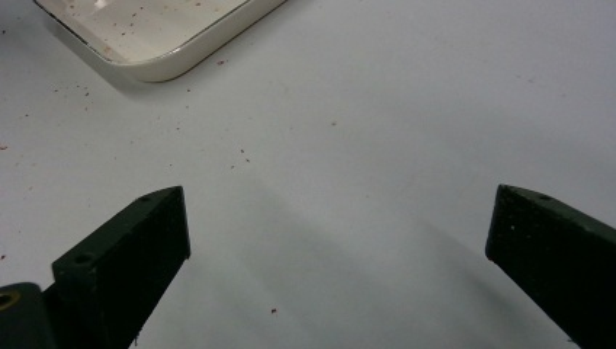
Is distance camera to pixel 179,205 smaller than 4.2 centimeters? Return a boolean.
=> false
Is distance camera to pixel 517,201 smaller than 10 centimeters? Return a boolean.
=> true
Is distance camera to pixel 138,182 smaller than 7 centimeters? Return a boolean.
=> false
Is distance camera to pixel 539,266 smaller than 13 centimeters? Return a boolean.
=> true
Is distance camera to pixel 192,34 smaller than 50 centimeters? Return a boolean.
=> true
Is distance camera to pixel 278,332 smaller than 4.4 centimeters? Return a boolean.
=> false
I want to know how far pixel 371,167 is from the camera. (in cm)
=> ~13.5 centimeters
